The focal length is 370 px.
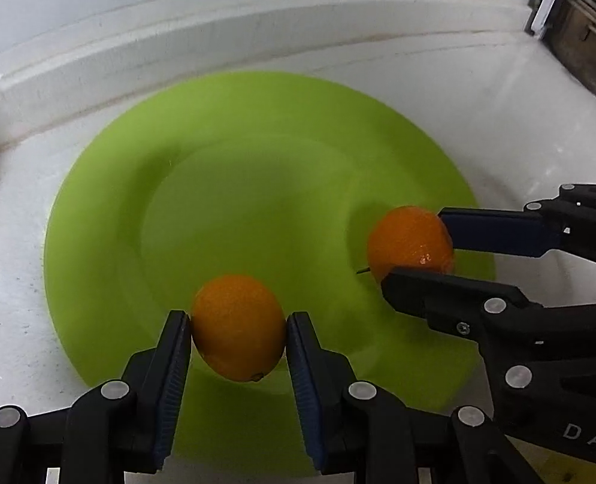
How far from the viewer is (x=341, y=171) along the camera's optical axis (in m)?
0.204

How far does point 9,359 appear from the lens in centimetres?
12.5

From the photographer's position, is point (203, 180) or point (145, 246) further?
point (203, 180)

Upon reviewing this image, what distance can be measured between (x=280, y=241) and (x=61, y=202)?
0.109 metres

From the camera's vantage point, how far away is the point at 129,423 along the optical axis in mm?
67

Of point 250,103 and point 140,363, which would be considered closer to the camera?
point 140,363

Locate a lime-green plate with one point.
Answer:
(242, 157)

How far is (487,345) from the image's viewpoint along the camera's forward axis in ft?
0.299

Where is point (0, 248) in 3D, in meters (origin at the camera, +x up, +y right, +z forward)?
(-0.005, -0.159, 0.151)

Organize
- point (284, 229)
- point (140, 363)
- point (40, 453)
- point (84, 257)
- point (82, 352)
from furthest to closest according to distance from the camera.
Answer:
1. point (284, 229)
2. point (84, 257)
3. point (82, 352)
4. point (140, 363)
5. point (40, 453)

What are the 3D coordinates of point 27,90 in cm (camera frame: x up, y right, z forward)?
(9.5, -16.5, 16.9)

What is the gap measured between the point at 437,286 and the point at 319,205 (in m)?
0.089

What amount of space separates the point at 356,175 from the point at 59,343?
176 millimetres

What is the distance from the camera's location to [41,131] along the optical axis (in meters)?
0.196

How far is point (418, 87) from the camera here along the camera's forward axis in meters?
0.277

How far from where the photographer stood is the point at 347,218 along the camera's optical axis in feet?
0.621

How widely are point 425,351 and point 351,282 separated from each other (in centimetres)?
4.8

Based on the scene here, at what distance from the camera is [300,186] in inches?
7.69
